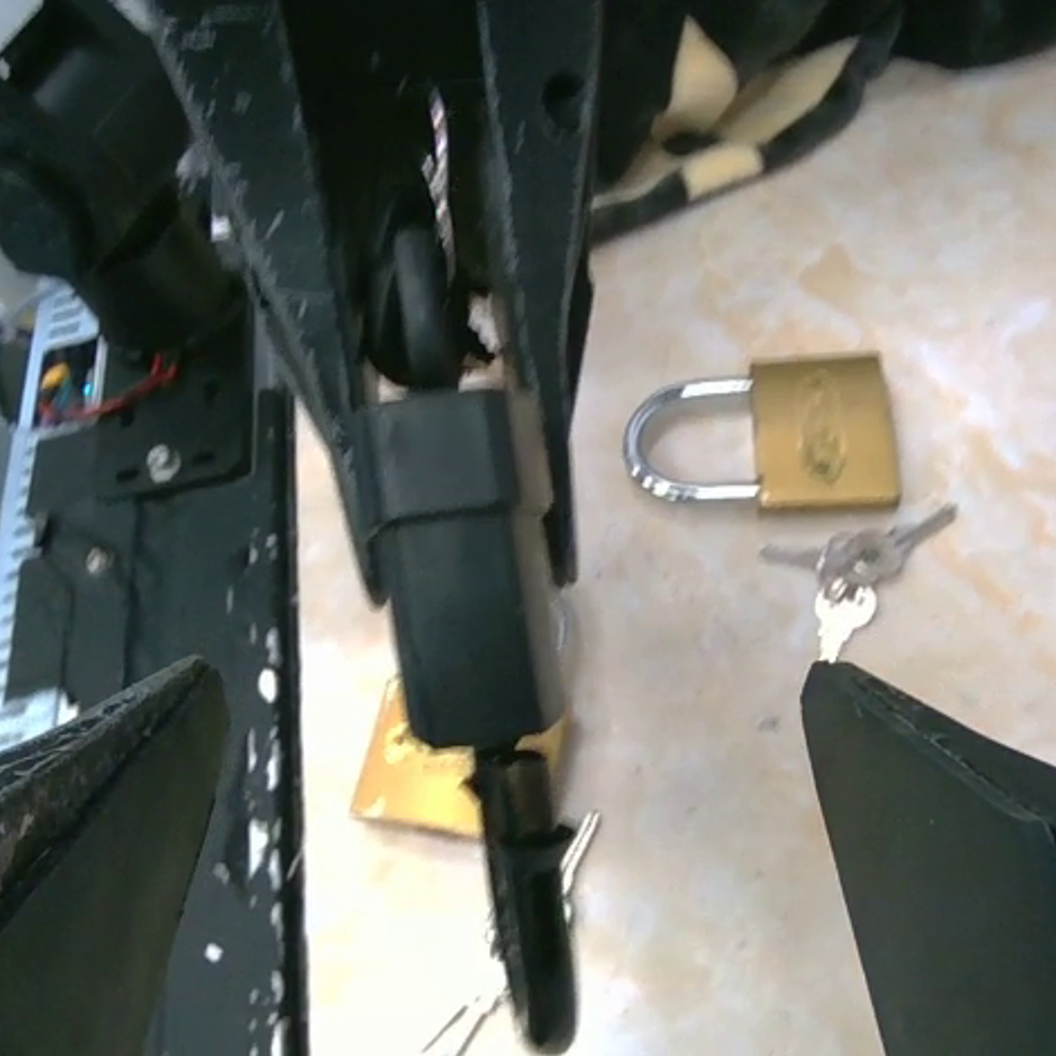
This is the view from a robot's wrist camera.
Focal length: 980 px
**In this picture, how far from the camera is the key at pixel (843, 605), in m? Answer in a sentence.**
The key at pixel (843, 605) sits 0.341 m from the camera.

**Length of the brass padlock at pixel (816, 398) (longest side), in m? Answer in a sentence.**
The span of the brass padlock at pixel (816, 398) along its longest direction is 0.100 m.

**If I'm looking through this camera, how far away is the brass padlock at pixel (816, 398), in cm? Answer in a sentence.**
The brass padlock at pixel (816, 398) has a depth from the camera of 36.9 cm.

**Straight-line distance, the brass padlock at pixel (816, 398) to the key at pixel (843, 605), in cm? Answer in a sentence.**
As the crow flies, the brass padlock at pixel (816, 398) to the key at pixel (843, 605) is 8.2 cm.

